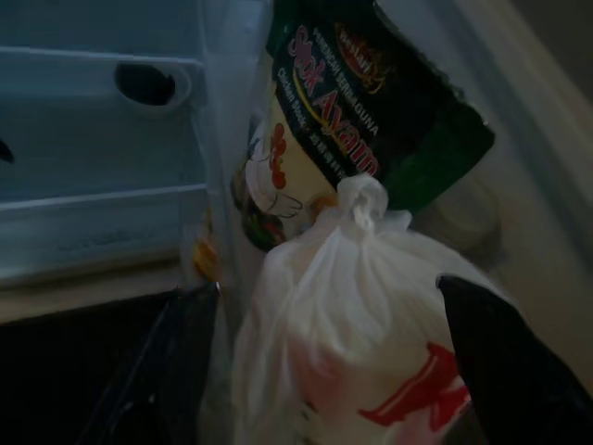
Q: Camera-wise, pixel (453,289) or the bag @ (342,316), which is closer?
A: pixel (453,289)
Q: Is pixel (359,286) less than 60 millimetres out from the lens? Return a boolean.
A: false
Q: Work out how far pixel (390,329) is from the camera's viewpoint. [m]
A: roughly 0.123 metres
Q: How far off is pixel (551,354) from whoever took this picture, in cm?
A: roughly 7.4 centimetres
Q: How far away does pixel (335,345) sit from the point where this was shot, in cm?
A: roughly 12.4 centimetres
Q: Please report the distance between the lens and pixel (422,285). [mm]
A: roughly 125 millimetres
